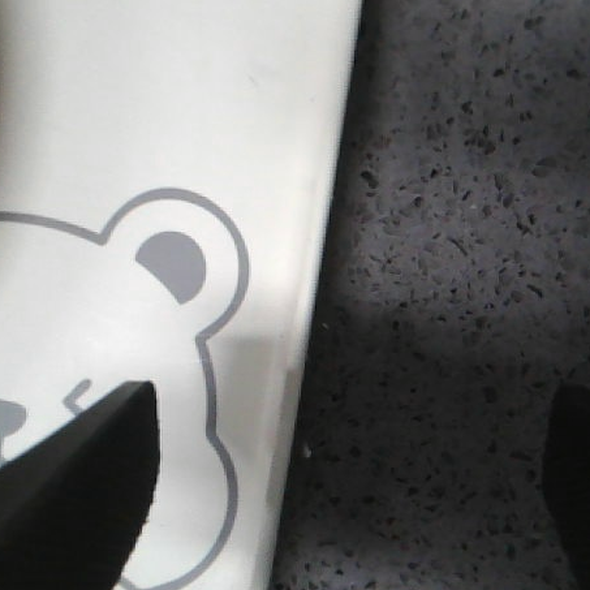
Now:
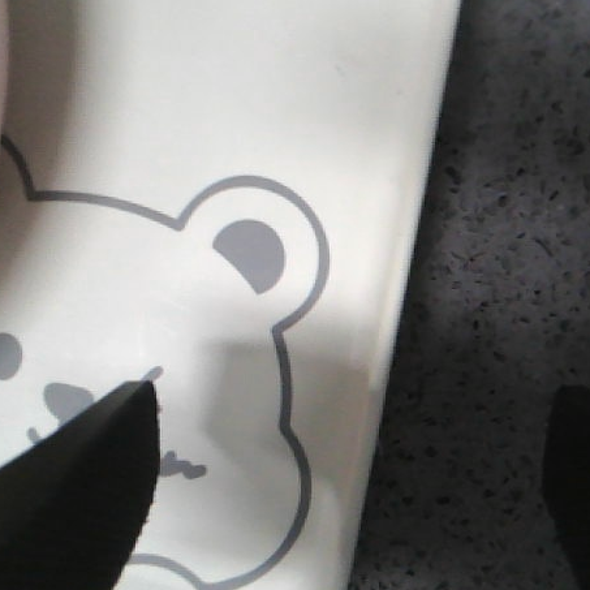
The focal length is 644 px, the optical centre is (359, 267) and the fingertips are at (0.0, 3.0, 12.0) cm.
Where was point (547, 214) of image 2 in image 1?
[461, 213]
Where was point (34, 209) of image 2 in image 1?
out of view
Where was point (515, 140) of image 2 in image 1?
[427, 142]
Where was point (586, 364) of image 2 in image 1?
[503, 359]
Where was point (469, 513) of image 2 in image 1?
[394, 512]
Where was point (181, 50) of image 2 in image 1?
[101, 67]
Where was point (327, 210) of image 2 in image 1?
[244, 218]
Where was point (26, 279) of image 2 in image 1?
out of view
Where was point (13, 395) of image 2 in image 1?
out of view
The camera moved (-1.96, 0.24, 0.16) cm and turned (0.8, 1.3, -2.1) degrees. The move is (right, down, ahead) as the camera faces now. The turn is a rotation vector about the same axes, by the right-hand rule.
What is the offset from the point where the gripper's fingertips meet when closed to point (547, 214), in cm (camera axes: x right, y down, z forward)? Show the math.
Same point in image 1: (461, 213)
Lens distortion: small
Without the rotation = (461, 213) rotated by (-0.8, -1.3, 2.1) degrees = (448, 226)
Parallax in x = 448 − 547 = -99 px
Pixels from centre = 448 − 359 = 89 px
Depth = (focal length × move right − pixels from centre × move ahead) ÷ parallax = (644 × (-1.96) − 89 × 0.16) ÷ (-99) = (-1262.24 − 14.24) ÷ (-99) = -1276.48 ÷ (-99) = 12.9 cm
Right of the camera = (x − centre x) × depth ÷ focal length = (547 − 359) × 12.9 ÷ 644 = 3.8 cm
Down from the camera = (y − centre y) × depth ÷ focal length = (214 − 267) × 12.9 ÷ 644 = -1.1 cm
Offset = (right, down, depth) − fingertips = (3.8, -1.1, 12.9) − (0.0, 3.0, 12.0) = (3.8, -4.1, 0.9) cm
Between the fingers? no
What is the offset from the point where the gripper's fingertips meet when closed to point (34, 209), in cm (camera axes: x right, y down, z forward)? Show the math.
Same point in image 1: out of view, so can't triangulate
Estimated depth ≈ 14.1 cm
Right of the camera = (x − centre x) × depth ÷ focal length = (34 − 359) × 14.1 ÷ 644 = -7.1 cm
Down from the camera = (y − centre y) × depth ÷ focal length = (209 − 267) × 14.1 ÷ 644 = -1.3 cm
Offset = (right, down, depth) − fingertips = (-7.1, -1.3, 14.1) − (0.0, 3.0, 12.0) = (-7.1, -4.3, 2.1) cm
Between the fingers? no
